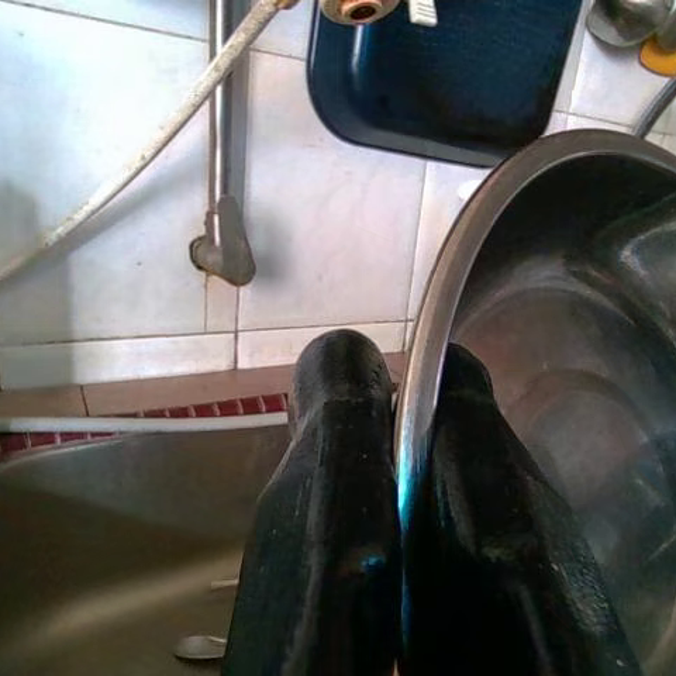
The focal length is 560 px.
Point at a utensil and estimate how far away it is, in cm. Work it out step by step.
Pixel: (617, 21)
Opposite edges: (586, 23), (664, 23)
Size in pixels = 664 − 586 = 78 px
Real size ≈ 8.4 cm
Depth = focal length × real size / size in pixels = 560 × 8.4 / 78 = 60.3 cm
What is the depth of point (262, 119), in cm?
46.8
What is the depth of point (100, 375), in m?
0.458
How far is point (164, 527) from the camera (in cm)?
42.5
